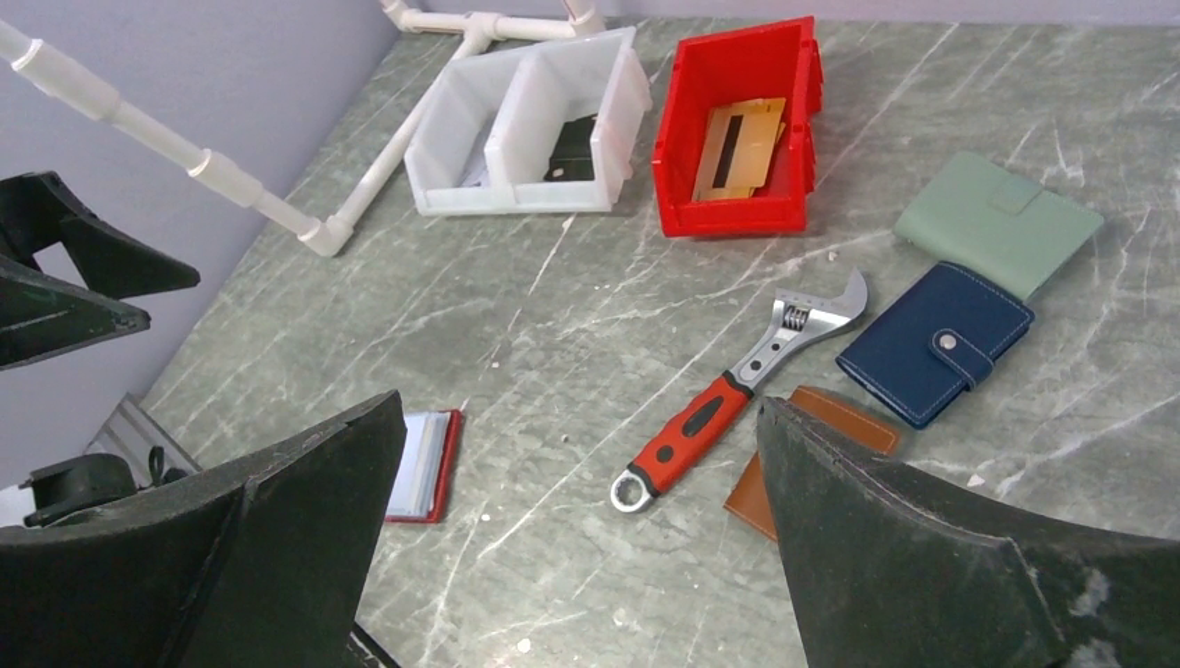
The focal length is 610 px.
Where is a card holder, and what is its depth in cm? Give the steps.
Pixel: (923, 354)
Endpoints: (879, 400), (994, 285)
Apparent span = √((994 − 879)² + (400 − 285)²) = 163 px
Real span ≈ 10.9 cm
Distance from the camera = focal length × real span / apparent span = 610 × 10.9 / 163 = 40.8 cm
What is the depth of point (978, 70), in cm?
50.4
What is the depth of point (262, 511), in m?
0.09
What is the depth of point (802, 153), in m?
0.45
